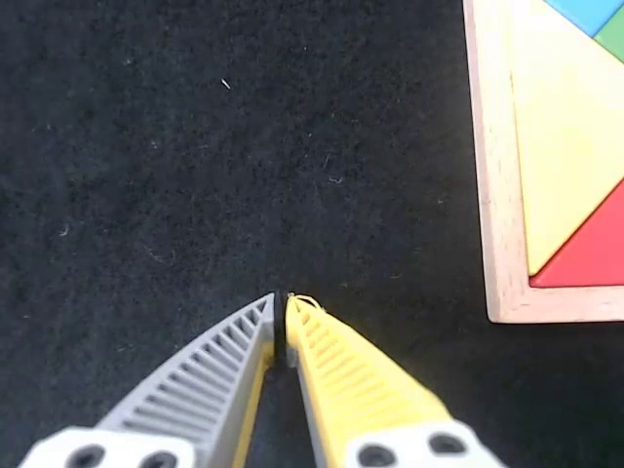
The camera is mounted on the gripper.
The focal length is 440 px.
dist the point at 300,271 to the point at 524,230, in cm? about 7 cm
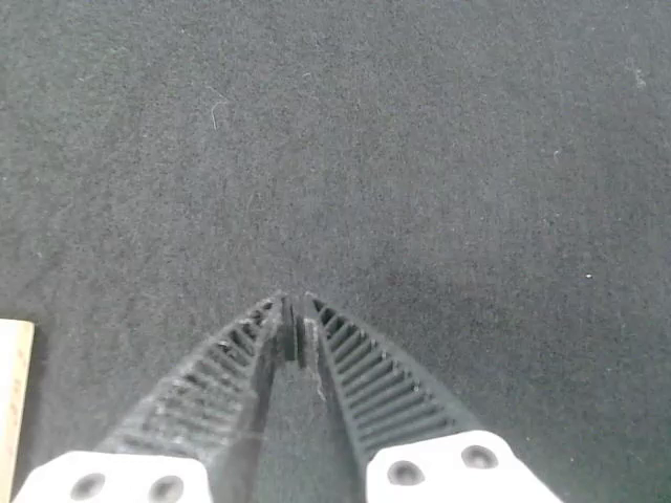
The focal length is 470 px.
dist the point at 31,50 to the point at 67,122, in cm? about 3 cm
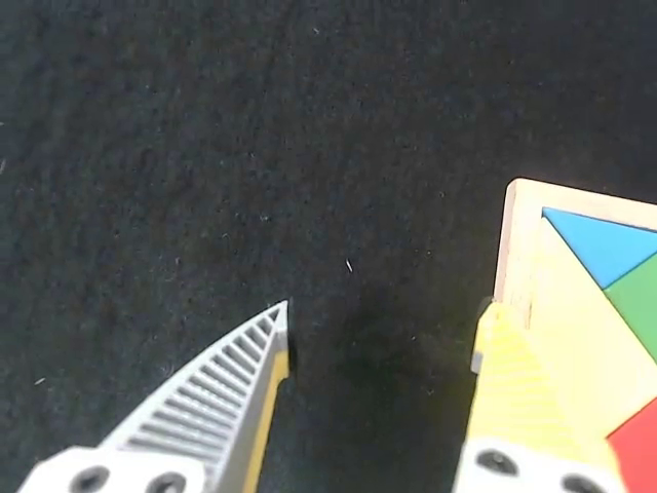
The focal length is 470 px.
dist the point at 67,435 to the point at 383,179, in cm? about 14 cm
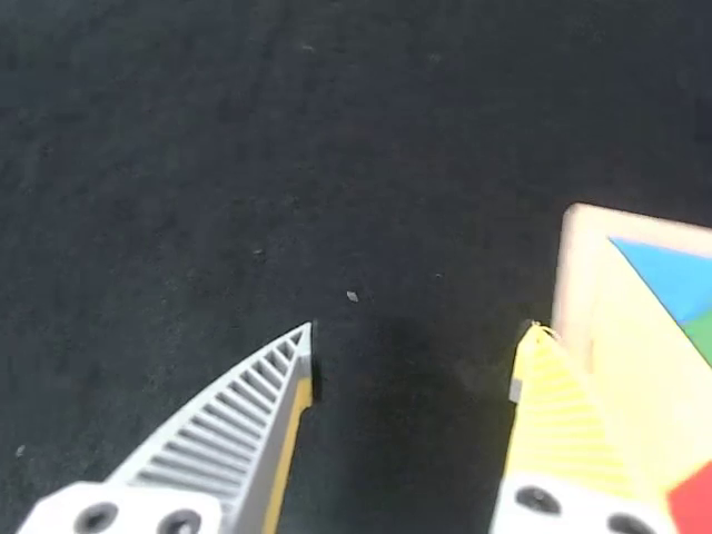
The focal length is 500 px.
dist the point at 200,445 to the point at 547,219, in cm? about 13 cm
